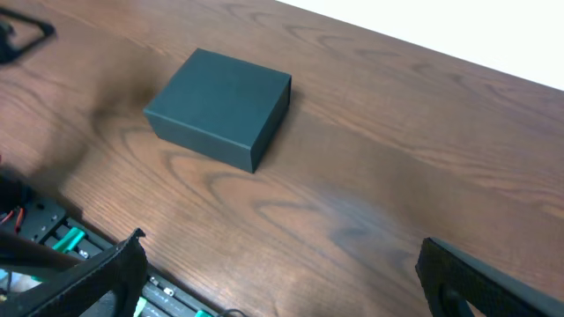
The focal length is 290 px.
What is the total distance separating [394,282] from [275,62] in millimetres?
514

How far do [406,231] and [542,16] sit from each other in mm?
531

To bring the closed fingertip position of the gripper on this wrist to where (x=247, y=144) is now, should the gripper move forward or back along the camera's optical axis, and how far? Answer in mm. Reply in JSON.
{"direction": "forward", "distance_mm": 351}

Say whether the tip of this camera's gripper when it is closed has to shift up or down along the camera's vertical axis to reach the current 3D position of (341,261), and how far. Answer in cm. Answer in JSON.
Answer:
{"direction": "down", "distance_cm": 12.4}

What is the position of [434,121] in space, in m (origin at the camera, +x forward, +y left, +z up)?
(0.588, -0.322, 0.075)

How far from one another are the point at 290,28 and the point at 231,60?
10.80 inches

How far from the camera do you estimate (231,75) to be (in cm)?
52.8

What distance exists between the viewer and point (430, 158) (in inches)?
21.20

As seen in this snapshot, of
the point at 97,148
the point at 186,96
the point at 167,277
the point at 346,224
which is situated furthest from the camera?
the point at 97,148

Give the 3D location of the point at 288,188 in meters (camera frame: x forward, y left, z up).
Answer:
(0.500, -0.016, -0.055)

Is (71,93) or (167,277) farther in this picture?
(71,93)

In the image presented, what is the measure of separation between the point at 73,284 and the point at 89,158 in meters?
0.551

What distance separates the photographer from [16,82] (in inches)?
24.43

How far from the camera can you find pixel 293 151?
542 mm

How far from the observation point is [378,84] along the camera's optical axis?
2.106 feet

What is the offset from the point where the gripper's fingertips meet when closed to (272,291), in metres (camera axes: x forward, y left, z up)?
(0.316, 0.009, -0.159)

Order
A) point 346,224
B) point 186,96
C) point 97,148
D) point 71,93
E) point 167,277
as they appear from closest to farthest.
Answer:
point 167,277
point 346,224
point 186,96
point 97,148
point 71,93

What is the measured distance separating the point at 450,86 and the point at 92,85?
798mm

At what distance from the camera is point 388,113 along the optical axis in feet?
1.960

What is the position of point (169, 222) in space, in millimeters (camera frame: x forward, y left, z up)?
(463, 178, -106)

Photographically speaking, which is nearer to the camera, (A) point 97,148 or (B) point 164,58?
(A) point 97,148

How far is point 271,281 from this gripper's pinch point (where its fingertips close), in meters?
0.356

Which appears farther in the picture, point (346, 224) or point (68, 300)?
point (346, 224)

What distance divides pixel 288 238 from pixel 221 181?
0.500 ft

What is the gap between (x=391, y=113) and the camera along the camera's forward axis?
1.961 ft

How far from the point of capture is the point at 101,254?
78 millimetres

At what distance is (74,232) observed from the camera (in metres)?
0.423
